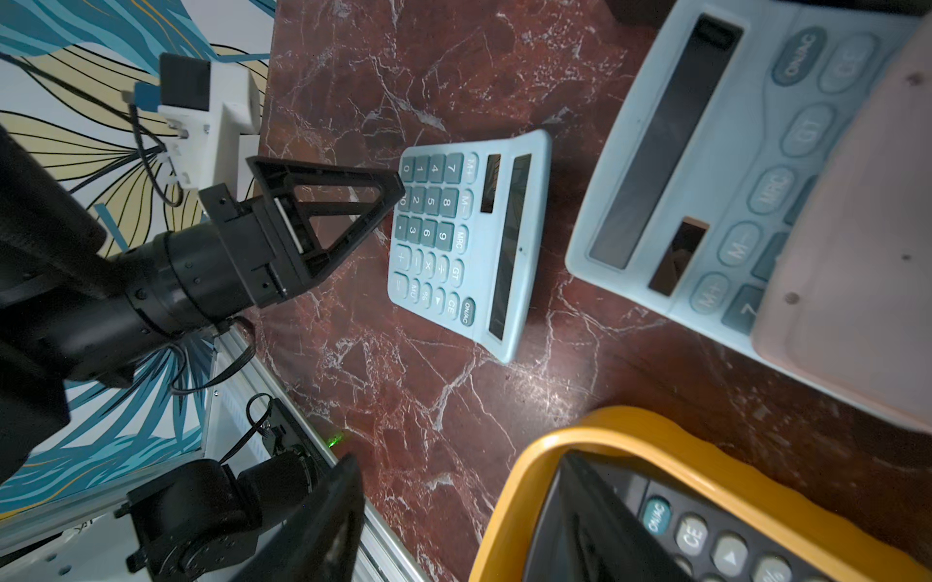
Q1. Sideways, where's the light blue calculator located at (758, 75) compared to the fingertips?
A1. right 118mm

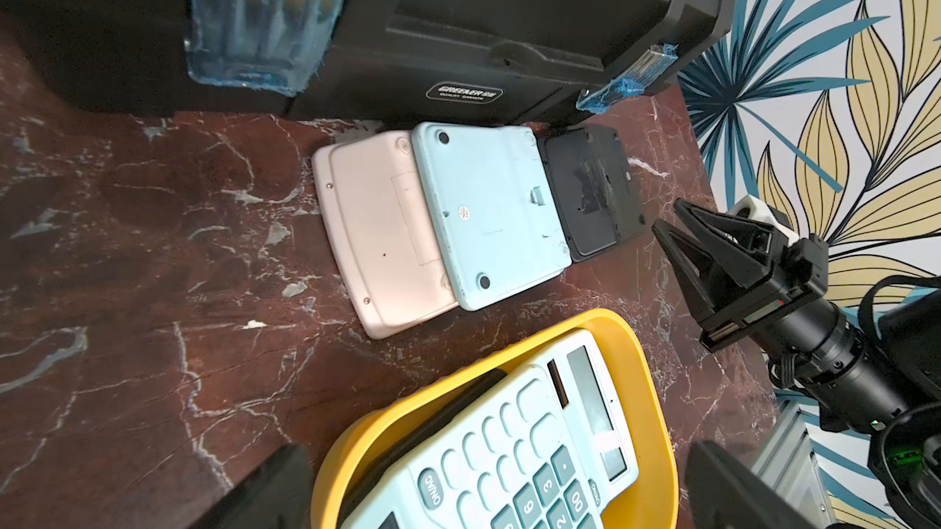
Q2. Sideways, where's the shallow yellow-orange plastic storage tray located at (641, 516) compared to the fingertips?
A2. right 107mm

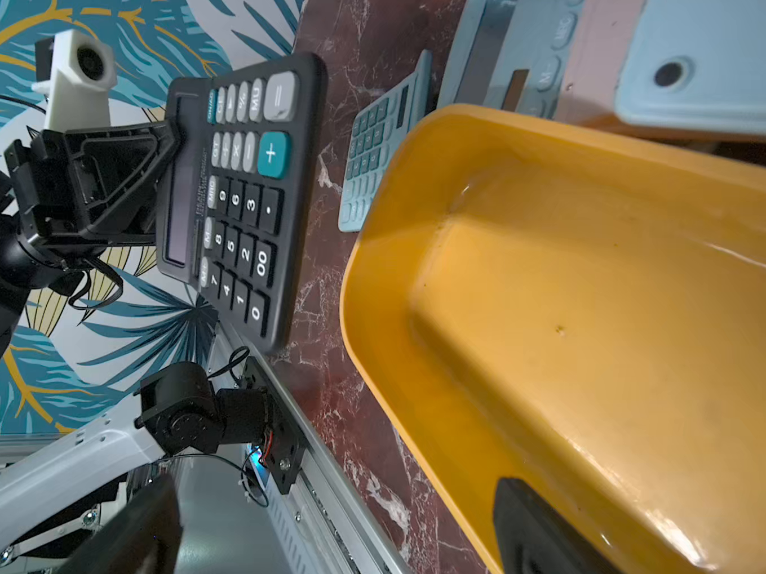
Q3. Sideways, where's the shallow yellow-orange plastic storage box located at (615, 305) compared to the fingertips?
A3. right 139mm

